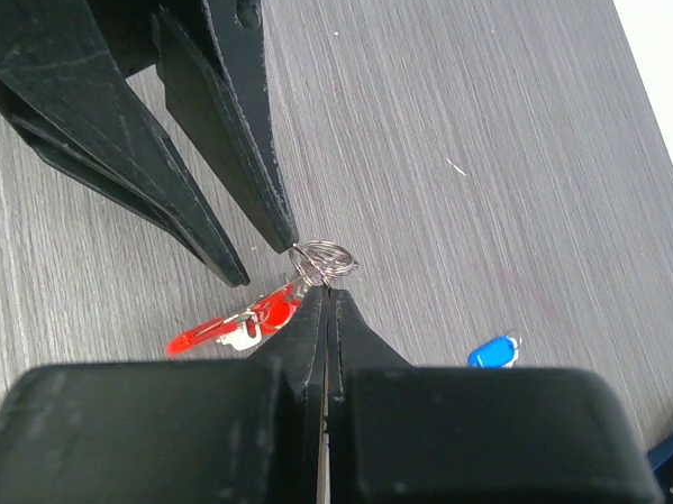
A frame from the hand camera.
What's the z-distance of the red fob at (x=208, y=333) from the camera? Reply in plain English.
I'd say 28.5 cm.
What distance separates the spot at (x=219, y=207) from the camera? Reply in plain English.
Roughly 31.2 cm from the viewpoint.
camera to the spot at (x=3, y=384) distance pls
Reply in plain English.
The depth is 24.7 cm.
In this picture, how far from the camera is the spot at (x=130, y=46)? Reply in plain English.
13.2 cm or so.
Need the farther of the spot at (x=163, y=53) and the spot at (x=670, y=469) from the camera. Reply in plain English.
The spot at (x=670, y=469) is the farther one.
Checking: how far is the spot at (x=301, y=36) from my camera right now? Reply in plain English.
36.7 cm or so.
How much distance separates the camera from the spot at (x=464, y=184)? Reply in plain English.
39.9 cm from the camera.
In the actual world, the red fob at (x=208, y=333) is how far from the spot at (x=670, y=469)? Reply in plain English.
It comes to 43.5 cm.
